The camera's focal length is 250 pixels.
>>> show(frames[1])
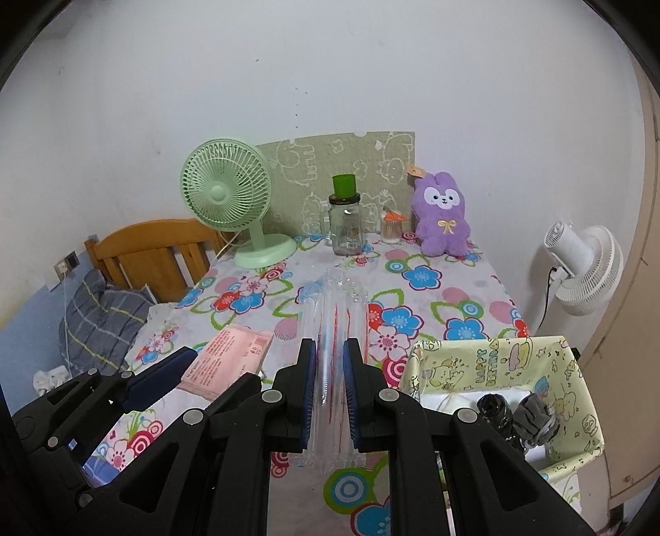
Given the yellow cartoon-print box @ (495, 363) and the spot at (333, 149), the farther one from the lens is the spot at (333, 149).
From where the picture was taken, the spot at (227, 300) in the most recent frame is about 50.6 centimeters away.
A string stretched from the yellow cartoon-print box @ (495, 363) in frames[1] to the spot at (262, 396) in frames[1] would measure 25.5 centimeters.
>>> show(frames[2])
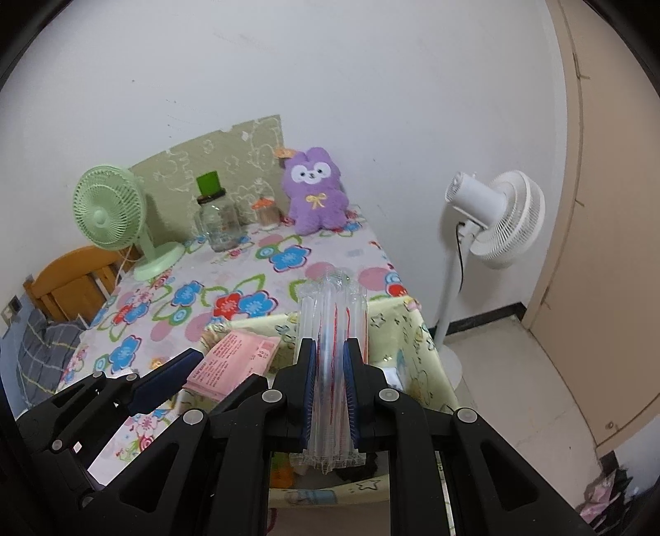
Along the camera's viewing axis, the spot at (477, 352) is 102.9 centimeters out.
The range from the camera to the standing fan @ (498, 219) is 52.8 centimeters.
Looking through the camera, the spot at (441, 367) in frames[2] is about 15.4 centimeters away.
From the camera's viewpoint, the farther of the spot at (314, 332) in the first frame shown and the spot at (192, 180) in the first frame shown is the spot at (192, 180) in the first frame shown.
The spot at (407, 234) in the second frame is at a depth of 76.7 centimeters.
